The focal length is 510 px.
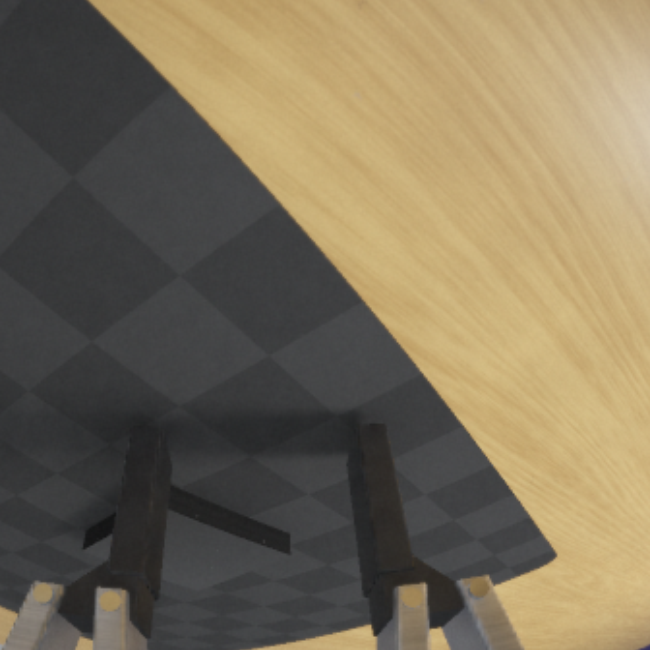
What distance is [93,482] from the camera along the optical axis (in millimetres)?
145

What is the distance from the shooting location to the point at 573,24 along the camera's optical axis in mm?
72

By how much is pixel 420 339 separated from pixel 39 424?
10.5 centimetres

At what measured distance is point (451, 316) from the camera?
11.4 cm

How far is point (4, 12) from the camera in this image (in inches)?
2.32

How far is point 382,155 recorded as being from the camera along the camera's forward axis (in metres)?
0.087

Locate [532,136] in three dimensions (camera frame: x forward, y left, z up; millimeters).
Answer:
(87, -40, 35)

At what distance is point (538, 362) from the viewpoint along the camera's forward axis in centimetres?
12.9

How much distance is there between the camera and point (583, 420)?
5.94 inches

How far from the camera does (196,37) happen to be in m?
0.069

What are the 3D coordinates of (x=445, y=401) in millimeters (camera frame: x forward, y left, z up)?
(134, -33, -21)
